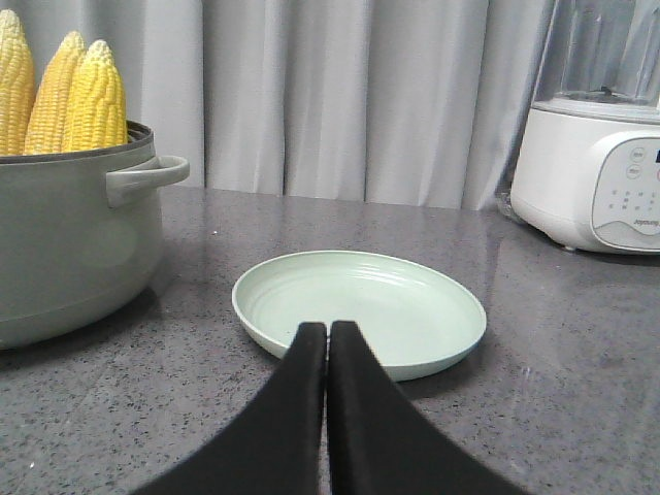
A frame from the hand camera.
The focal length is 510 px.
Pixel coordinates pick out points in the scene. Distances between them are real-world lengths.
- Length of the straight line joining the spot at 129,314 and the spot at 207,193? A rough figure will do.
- Roughly 40 cm in a straight line.
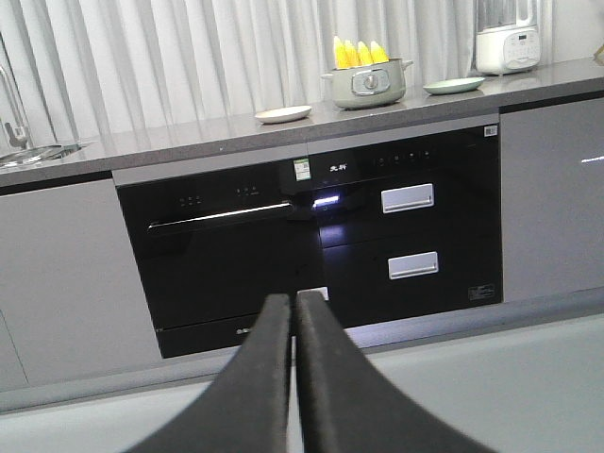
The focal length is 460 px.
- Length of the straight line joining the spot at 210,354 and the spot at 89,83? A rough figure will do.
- Roughly 123 cm in a straight line.
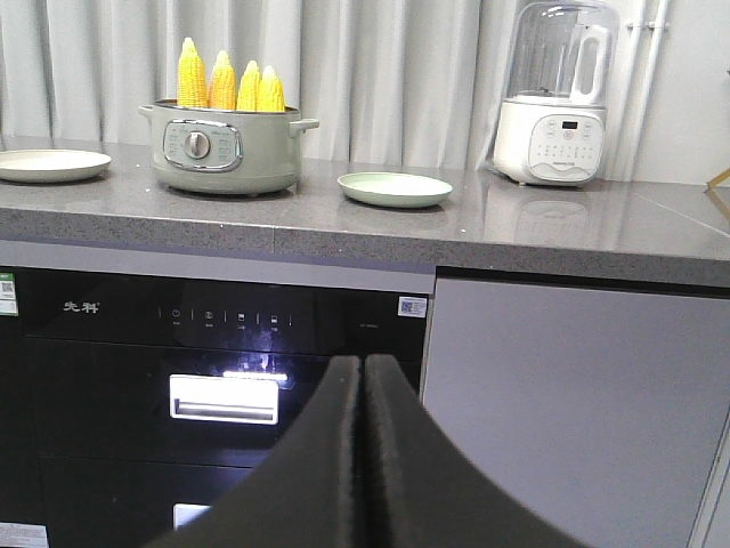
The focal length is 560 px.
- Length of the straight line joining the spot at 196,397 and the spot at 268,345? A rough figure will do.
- Roughly 15 cm in a straight line.
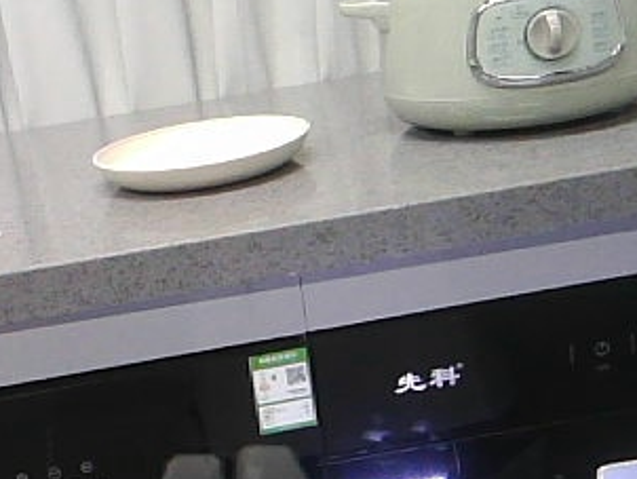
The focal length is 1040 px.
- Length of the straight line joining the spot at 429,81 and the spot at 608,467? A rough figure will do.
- Roughly 35 cm in a straight line.
